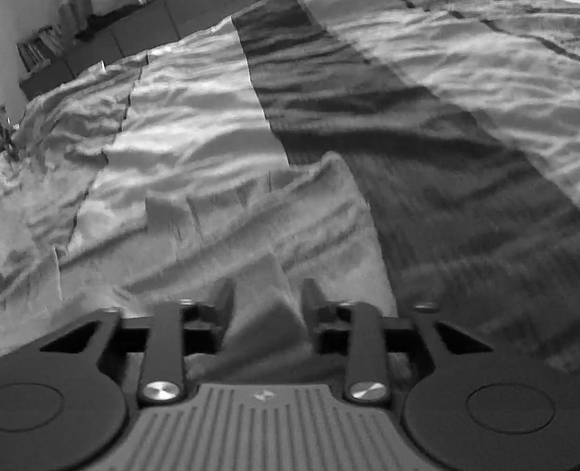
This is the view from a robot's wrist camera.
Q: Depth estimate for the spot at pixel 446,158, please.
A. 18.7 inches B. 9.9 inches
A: B
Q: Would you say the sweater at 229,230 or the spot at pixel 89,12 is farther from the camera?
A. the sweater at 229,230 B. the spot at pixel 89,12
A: B
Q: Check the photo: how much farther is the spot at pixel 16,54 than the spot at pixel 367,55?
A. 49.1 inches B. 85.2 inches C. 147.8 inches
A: A
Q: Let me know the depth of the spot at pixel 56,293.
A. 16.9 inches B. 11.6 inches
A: B
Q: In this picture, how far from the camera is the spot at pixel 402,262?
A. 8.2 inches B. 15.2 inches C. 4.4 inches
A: A
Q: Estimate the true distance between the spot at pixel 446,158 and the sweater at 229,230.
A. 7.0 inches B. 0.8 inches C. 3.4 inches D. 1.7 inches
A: A
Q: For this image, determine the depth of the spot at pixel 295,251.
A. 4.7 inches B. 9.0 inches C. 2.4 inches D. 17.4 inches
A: B
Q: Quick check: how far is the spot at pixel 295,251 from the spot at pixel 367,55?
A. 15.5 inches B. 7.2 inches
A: A
